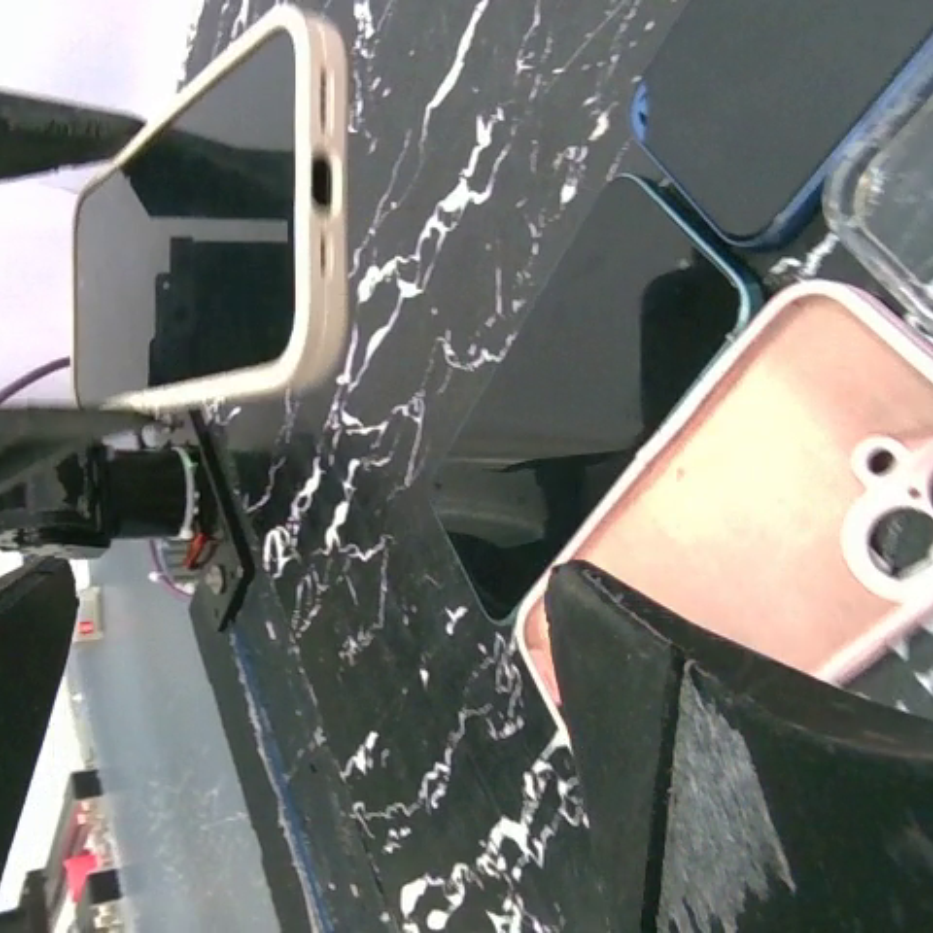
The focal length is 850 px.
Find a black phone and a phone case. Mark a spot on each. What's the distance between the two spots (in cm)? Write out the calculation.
Black phone: at (644, 302), depth ≈ 23.9 cm
Phone case: at (832, 436), depth ≈ 19.7 cm
Offset in the image plane ≈ 5.0 cm
Depth offset = 23.9 - 19.7 = 4.2 cm
Distance = √(offset in the image plane² + depth offset²) = √(5.0² + 4.2²) = 6.5 cm
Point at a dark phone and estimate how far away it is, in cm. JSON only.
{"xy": [770, 72], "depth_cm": 20.8}
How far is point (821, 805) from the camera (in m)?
0.064
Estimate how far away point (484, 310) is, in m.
0.319
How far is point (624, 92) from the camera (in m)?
0.258
